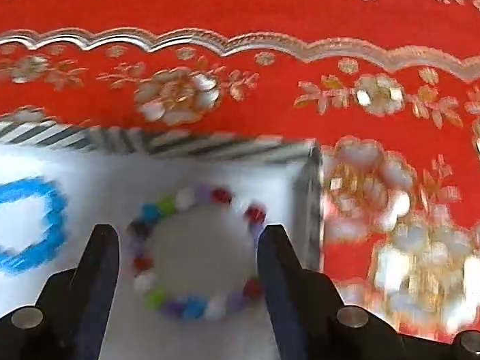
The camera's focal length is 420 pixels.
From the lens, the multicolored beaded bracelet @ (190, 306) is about 174 mm away.
